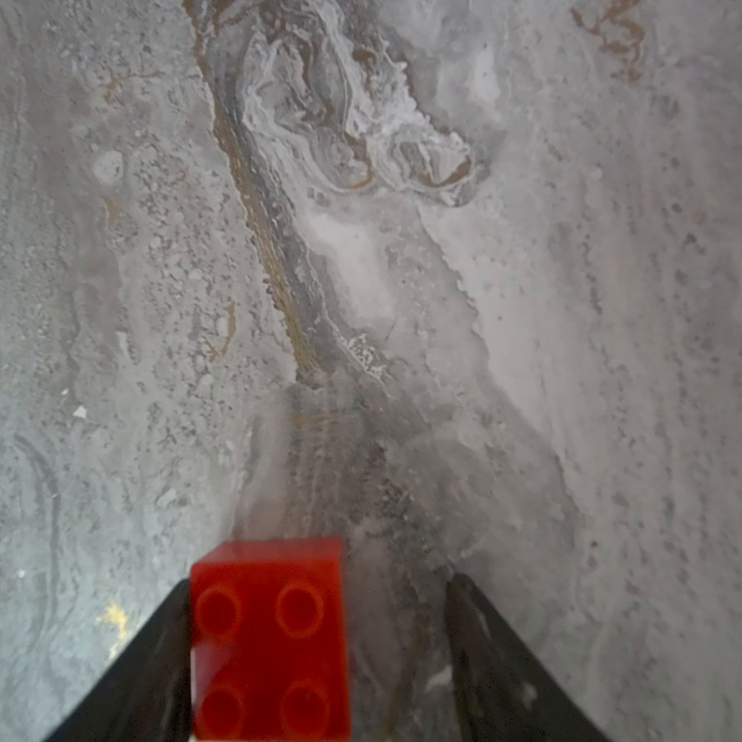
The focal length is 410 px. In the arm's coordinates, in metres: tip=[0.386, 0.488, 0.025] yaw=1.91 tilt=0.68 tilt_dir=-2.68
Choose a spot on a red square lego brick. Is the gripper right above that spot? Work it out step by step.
Red square lego brick: pixel (270, 642)
Going straight down, the gripper lands at: (329, 602)
Gap right in the image ≈ -0.010 m
Gap up in the image ≈ -0.002 m
Image right, in the arm's axes = (cos(yaw), sin(yaw)) = (cos(1.91), sin(1.91)) = (-0.333, 0.943)
Image up, in the arm's axes = (-sin(yaw), cos(yaw)) = (-0.943, -0.333)
Move = gap right × image right + gap up × image up = -0.010 × (-0.333, 0.943) + (-0.002) × (-0.943, -0.333) = (0.005, -0.009) m
Goal = tip + move = (0.386, 0.488) + (0.005, -0.009) = (0.391, 0.479) m
Distance to move = √(0.005² + (-0.009)²) = 0.010 m
Lined up (within 0.02 m)? 0.010 < 0.02, so yes
